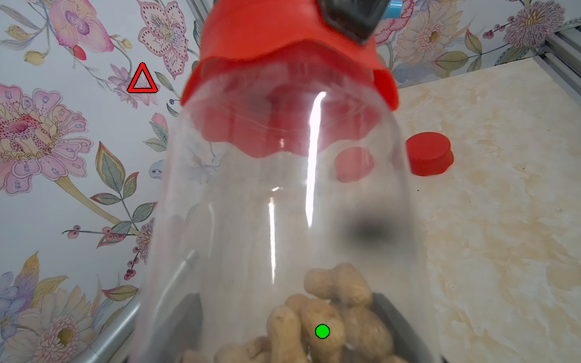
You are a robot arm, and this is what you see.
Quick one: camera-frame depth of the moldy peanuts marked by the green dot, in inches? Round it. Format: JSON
{"value_in": 2}
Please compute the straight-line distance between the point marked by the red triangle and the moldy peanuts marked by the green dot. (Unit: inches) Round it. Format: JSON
{"value_in": 23}
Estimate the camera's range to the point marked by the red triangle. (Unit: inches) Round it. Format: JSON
{"value_in": 19}
